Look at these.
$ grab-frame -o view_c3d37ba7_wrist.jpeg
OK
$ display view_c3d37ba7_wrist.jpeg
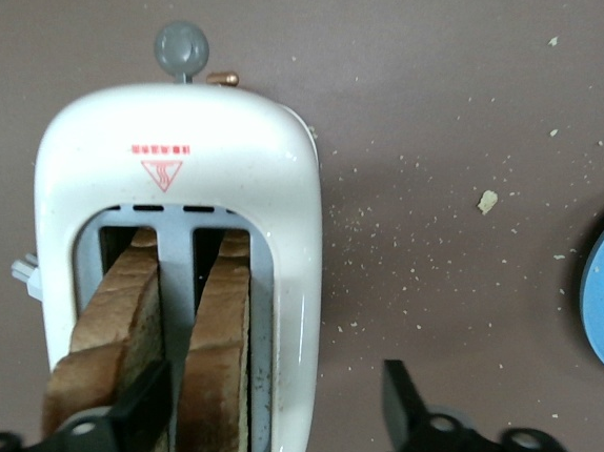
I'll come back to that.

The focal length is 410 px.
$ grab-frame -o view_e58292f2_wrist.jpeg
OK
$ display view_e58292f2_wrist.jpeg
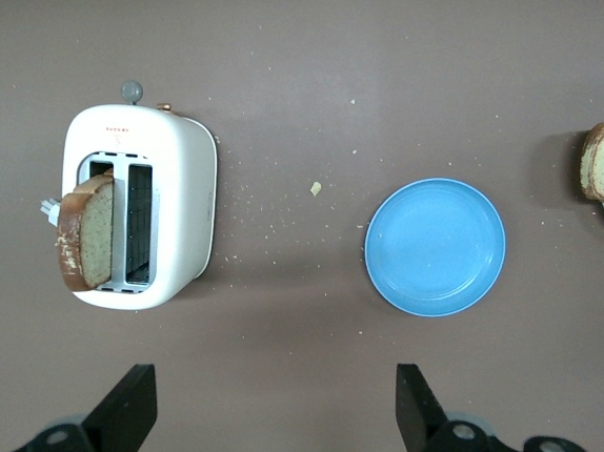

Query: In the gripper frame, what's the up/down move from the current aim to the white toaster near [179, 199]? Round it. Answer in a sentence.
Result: Go 6 centimetres up.
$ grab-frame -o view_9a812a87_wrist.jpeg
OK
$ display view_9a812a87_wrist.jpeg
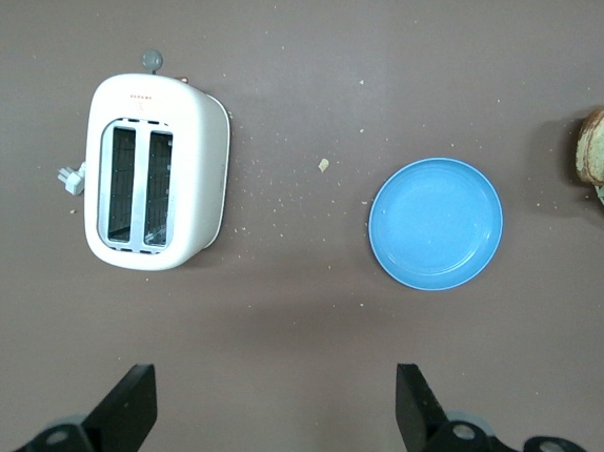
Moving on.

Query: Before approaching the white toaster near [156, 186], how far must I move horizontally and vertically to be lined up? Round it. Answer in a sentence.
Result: The move is 16 centimetres left and 7 centimetres up.
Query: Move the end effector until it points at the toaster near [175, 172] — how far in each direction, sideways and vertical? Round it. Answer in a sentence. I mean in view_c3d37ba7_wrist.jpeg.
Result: Move the gripper 4 centimetres left and 8 centimetres up.
